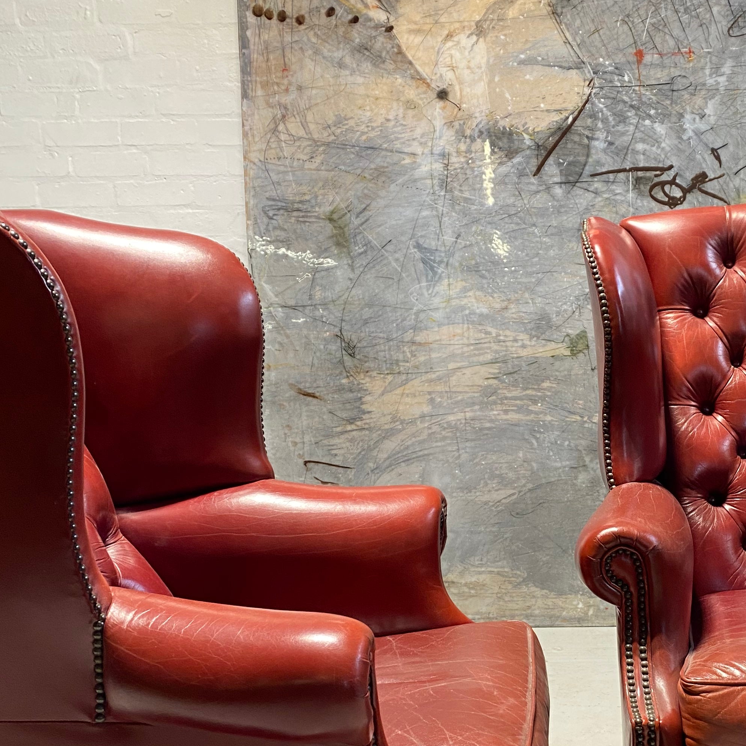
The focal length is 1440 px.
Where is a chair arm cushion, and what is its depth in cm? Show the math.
Location: (305, 552)
Edges: (120, 528), (438, 564)
Span in the image = √((438 - 120)² + (564 - 528)²) = 320 px
Physical span ≈ 41.6 cm
Depth = focal length × physical span / span in the image = 1440 × 41.6 / 320 = 187.2 cm
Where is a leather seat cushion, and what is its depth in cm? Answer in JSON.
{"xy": [470, 723], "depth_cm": 151.8}
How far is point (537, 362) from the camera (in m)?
3.17
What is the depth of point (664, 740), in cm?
162.9
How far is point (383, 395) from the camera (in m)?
3.18
